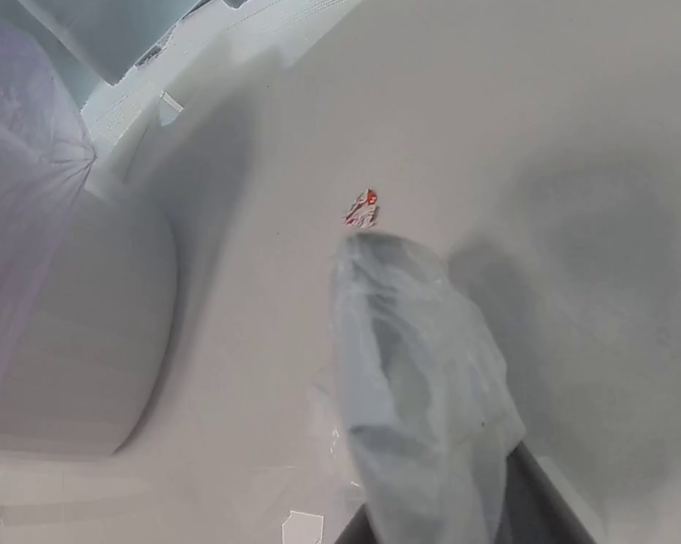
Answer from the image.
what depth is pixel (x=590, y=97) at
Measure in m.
It's roughly 0.122 meters from the lens.
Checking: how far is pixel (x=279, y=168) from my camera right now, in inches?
About 8.8 inches from the camera.
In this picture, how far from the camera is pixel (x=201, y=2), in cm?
It's about 40.6 centimeters away.
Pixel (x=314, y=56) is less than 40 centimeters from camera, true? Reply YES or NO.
YES
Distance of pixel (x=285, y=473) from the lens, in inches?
Close to 5.9 inches.
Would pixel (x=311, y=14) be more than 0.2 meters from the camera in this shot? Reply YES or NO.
YES
